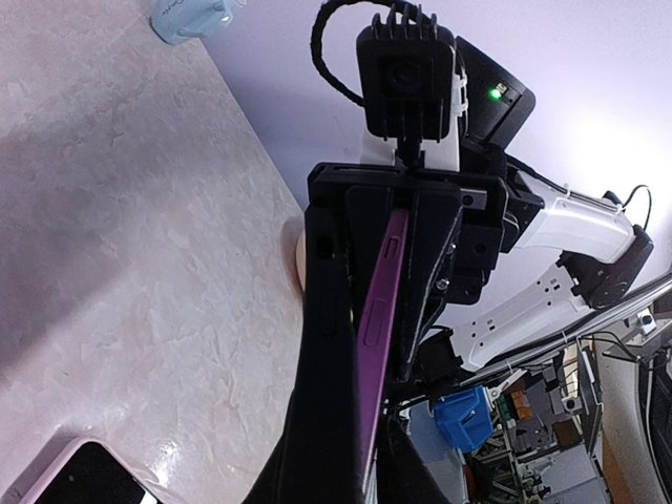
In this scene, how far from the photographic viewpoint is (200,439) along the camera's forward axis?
0.224 m

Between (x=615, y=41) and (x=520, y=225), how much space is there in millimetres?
563

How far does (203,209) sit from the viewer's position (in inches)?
13.81

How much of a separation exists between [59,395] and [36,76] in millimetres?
231

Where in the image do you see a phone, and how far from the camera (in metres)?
(74, 478), 0.123 metres

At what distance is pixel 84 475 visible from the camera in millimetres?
129

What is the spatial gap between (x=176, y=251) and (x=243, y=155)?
0.235 meters

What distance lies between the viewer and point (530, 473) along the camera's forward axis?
8.763 feet

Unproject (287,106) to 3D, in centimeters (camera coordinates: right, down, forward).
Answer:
(-8.8, -25.8, 61.8)

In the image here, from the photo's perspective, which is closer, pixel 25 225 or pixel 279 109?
pixel 25 225

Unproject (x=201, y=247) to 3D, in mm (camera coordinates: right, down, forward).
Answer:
(-124, -5, 324)

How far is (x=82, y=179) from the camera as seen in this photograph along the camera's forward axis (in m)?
0.220

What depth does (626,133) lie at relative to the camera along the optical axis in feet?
1.780

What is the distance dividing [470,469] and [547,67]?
2946 millimetres

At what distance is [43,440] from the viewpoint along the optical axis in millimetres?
126

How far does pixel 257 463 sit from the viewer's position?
0.262 meters

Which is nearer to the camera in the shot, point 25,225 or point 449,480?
point 25,225

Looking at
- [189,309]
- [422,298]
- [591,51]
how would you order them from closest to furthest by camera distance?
[422,298], [189,309], [591,51]
